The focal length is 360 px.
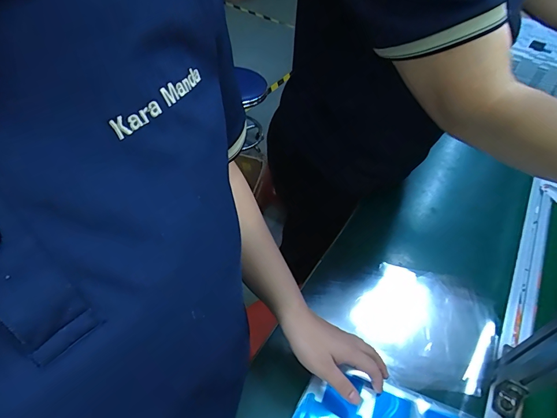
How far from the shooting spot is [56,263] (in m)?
0.15

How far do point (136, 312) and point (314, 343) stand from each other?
0.940 feet

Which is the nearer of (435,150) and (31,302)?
(31,302)

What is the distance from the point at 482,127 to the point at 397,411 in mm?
346

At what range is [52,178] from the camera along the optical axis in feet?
0.49

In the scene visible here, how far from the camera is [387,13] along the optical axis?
1.393 ft

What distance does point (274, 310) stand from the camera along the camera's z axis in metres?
0.43

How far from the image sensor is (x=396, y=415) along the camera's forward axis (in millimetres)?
444

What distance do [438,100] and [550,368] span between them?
351 millimetres

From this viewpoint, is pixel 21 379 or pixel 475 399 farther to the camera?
pixel 475 399

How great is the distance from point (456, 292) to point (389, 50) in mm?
411

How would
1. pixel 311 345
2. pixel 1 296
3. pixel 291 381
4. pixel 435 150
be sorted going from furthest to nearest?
1. pixel 435 150
2. pixel 291 381
3. pixel 311 345
4. pixel 1 296

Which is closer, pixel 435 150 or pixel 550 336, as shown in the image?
pixel 550 336

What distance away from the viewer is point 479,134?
37.9cm

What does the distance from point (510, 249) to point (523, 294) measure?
15.1cm

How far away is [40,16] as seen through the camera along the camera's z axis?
138 mm

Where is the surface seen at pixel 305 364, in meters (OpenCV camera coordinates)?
(0.031, 0.180, 0.422)

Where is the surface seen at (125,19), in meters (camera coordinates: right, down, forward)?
(-0.070, -0.086, 0.165)

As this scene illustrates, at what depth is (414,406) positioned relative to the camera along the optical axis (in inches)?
17.72

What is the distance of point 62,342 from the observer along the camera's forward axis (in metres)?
0.15

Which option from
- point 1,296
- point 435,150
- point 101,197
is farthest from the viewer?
point 435,150

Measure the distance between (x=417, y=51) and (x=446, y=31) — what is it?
0.06 m

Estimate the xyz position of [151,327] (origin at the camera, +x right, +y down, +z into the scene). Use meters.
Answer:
(-0.064, 0.060, 0.182)
